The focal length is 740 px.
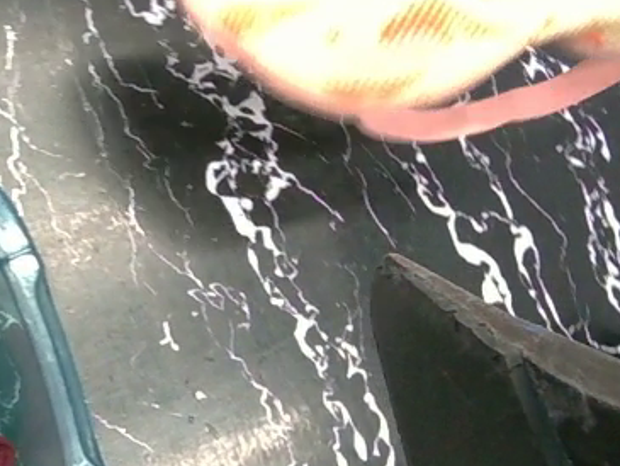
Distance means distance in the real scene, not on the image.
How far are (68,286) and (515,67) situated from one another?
37.3 centimetres

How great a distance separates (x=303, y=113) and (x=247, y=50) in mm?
162

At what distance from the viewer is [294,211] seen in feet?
1.478

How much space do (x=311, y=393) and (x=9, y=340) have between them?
0.171m

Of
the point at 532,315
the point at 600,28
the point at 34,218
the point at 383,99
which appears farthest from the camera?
the point at 532,315

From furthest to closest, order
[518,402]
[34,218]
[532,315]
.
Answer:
[532,315] → [34,218] → [518,402]

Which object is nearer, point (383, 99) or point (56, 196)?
point (383, 99)

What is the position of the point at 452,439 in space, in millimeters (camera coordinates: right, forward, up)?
(20, 114, -30)

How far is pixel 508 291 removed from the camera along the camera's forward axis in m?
0.516

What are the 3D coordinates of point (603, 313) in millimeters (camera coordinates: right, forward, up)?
(196, 552, -54)

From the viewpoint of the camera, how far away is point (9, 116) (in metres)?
0.376

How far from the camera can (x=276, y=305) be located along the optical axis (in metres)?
0.430

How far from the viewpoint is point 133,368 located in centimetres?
38.1

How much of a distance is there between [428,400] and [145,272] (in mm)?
293

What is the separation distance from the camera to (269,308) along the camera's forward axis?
427 millimetres

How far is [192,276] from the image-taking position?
40.9cm

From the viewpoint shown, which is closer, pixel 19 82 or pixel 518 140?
pixel 19 82

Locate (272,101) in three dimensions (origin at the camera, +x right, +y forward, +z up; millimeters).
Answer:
(-24, 461, 83)

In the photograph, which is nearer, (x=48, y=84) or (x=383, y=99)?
(x=383, y=99)

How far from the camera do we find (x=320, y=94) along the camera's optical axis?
0.319m

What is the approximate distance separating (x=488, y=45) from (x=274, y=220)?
6.66 inches

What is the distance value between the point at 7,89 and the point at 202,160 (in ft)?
0.391

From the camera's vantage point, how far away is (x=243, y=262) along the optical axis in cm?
42.6
